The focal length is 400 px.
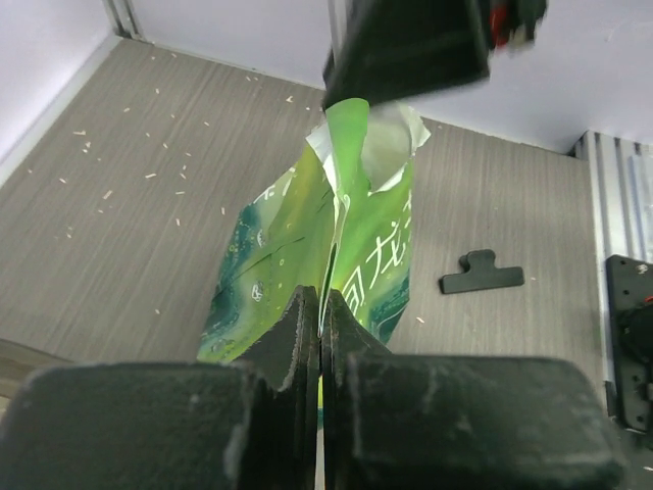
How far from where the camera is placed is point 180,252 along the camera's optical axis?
0.441 m

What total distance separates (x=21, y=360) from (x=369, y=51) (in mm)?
326

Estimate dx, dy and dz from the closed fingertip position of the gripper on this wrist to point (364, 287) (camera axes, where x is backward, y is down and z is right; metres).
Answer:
(-0.101, 0.007, 0.027)

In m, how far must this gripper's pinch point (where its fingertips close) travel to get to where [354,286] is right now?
0.088

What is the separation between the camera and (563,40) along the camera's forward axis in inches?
19.26

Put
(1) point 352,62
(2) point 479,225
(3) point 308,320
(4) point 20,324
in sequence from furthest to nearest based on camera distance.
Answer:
(2) point 479,225, (4) point 20,324, (1) point 352,62, (3) point 308,320

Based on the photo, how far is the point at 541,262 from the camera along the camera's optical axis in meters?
0.481

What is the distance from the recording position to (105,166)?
1.582ft

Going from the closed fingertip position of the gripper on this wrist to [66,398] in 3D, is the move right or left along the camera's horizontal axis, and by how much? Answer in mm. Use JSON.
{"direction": "left", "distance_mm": 18}

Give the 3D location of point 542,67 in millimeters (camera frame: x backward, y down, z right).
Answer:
(-524, -237, 284)

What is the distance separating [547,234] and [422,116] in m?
0.237

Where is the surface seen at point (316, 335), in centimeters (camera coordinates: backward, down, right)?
(-9.6, 2.1, -0.3)

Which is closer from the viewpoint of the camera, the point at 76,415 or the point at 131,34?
the point at 76,415

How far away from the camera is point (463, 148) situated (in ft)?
1.818

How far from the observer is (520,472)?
2.9 cm

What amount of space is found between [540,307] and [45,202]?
57.7 cm

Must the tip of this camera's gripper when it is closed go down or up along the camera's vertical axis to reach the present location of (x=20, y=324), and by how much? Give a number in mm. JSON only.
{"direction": "down", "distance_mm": 58}

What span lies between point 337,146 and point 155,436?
151mm

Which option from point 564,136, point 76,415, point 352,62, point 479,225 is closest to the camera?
point 76,415

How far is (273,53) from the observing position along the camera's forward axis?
59.5cm

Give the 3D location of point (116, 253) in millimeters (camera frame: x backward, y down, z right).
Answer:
(-433, 7, -229)

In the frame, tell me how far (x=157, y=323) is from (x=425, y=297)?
285mm

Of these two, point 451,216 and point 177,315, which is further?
point 451,216

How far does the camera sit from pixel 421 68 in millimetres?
182

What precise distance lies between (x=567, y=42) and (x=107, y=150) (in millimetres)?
586

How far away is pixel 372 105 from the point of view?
0.660 ft

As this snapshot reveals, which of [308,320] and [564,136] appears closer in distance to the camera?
[308,320]
